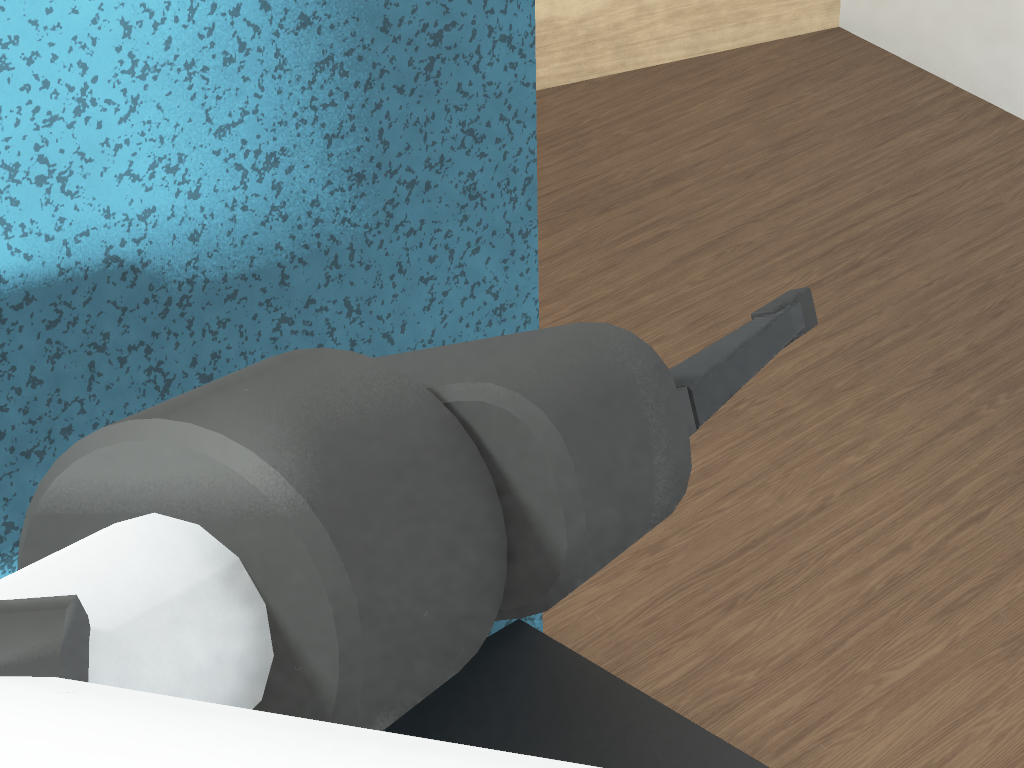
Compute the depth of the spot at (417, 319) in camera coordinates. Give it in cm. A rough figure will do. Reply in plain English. The camera is separated from the spot at (417, 319) by 65 cm.
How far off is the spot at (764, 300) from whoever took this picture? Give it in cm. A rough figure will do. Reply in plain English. In camera coordinates, the spot at (764, 300) has a depth of 290 cm.
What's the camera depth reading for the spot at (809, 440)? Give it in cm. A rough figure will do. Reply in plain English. The distance between the camera and the spot at (809, 440) comes out to 257 cm.
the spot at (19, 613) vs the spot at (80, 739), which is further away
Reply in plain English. In terms of distance to the camera, between the spot at (19, 613) and the spot at (80, 739) the larger belongs to the spot at (19, 613).
